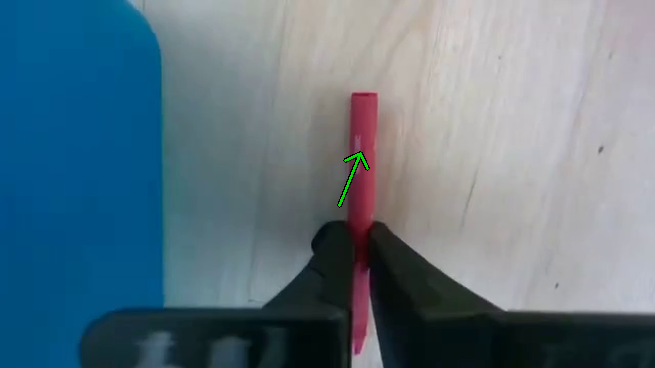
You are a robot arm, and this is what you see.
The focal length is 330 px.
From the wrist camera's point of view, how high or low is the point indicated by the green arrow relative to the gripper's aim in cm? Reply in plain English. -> Target offset 3.0 cm up.
